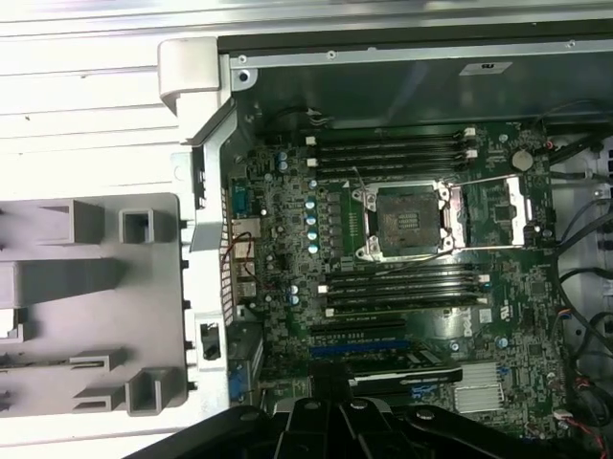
Straight-line distance, the point at (x=243, y=283) to the motherboard socket seen at (x=414, y=222)?
[A] 2 in [B] 4 in [C] 3 in [D] 7 in
[D] 7 in
What's the as-the-crow-flies distance from the point at (x=88, y=45) to the point at (x=485, y=404)?
[A] 11 in [B] 21 in [C] 6 in
[B] 21 in
Tell me how far into the scene the point at (x=243, y=283) sits, measured from the camera.
[A] 13 in [B] 8 in
[A] 13 in
Depth to the motherboard socket seen at (x=414, y=222), please.
[A] 22 in [B] 14 in
[B] 14 in
Kindly provide the distance between the point at (x=518, y=432) and the point at (x=465, y=217).
[A] 16 in [B] 8 in
[B] 8 in
